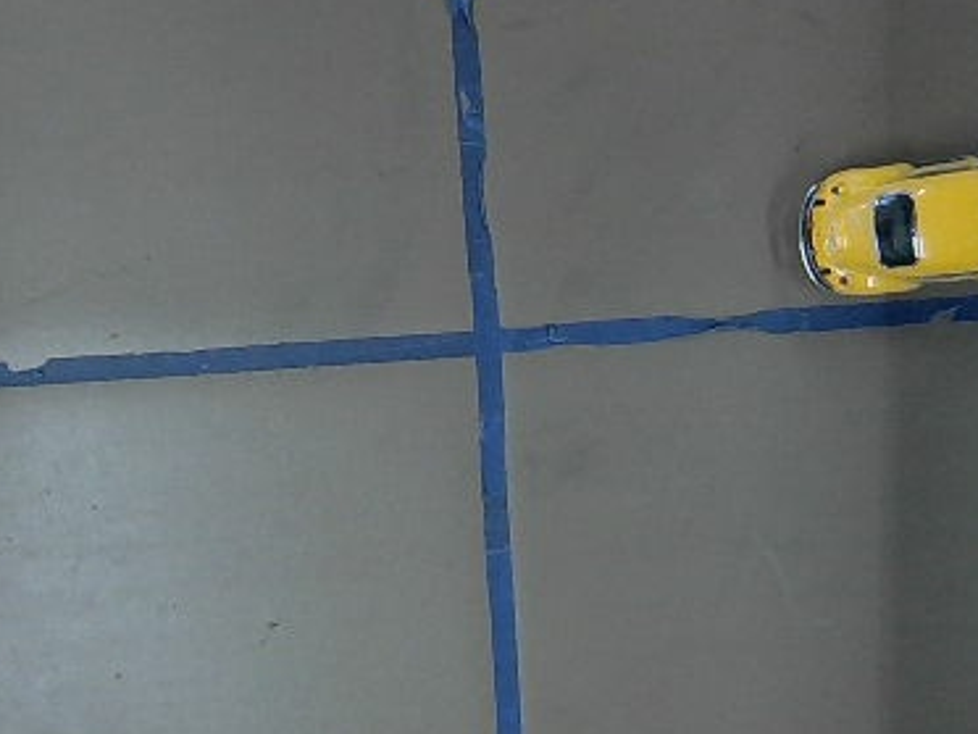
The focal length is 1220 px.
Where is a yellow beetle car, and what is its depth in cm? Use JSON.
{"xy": [884, 230], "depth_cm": 44.4}
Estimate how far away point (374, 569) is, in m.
0.496
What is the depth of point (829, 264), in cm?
46.1
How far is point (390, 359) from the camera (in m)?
0.483
